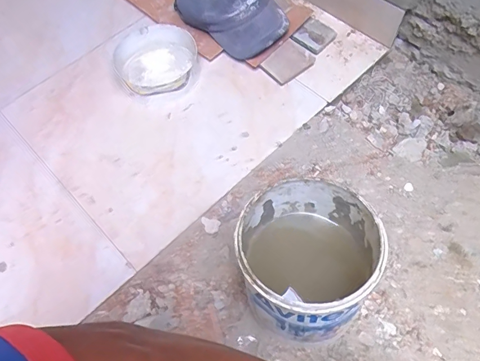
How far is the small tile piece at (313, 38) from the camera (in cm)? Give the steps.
Edges: (301, 26), (328, 44)
Real size ≈ 7.1 cm
Size in the image = √((328 - 301)² + (44 - 26)²) = 32 px
Focal length ≈ 400 px
Depth = focal length · real size / size in the image = 400 · 7.1 / 32 = 88.8 cm
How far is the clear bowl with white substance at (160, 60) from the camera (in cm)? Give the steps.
Edges: (112, 61), (198, 61)
Real size ≈ 18.1 cm
Size in the image = 198 - 112 = 86 px
Depth = focal length · real size / size in the image = 400 · 18.1 / 86 = 84.2 cm
